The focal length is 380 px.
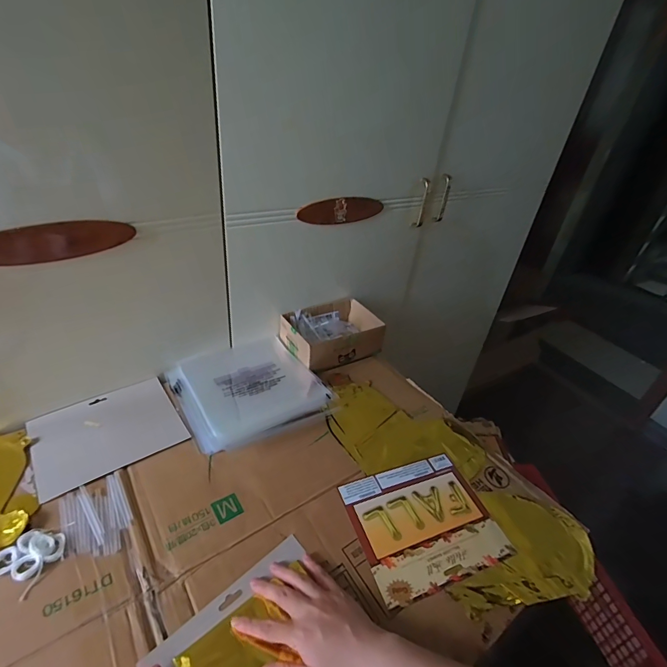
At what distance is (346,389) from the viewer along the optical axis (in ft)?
2.39

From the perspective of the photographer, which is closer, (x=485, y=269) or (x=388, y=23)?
(x=388, y=23)

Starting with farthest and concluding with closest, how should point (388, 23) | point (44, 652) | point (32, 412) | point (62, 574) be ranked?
1. point (388, 23)
2. point (32, 412)
3. point (62, 574)
4. point (44, 652)

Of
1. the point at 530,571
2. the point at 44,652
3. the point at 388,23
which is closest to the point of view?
the point at 44,652

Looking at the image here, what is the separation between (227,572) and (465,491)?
35.0cm

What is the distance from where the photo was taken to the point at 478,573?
48.6cm

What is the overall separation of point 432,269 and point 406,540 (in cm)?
92.3

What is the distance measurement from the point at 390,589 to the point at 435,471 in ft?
0.63

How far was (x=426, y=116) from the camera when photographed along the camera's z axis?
32.16 inches

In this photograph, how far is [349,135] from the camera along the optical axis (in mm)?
984

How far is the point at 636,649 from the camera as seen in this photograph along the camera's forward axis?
72.6cm

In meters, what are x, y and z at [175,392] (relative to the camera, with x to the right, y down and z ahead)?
(-0.275, 0.102, 0.669)

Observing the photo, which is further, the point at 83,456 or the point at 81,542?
the point at 83,456

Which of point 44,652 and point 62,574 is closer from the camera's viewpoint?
point 44,652

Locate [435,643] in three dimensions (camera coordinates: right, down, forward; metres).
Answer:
(0.113, 0.346, 0.428)

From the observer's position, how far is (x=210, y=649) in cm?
38.8

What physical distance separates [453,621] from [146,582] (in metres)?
0.35

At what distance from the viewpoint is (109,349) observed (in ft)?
2.18

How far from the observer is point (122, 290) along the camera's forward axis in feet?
2.13

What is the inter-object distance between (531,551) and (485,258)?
0.91 meters

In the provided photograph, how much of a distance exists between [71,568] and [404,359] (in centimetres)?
116.4

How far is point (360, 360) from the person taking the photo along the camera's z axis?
0.81 metres

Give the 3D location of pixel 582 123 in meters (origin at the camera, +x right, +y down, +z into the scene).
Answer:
(1.102, -0.929, 1.701)
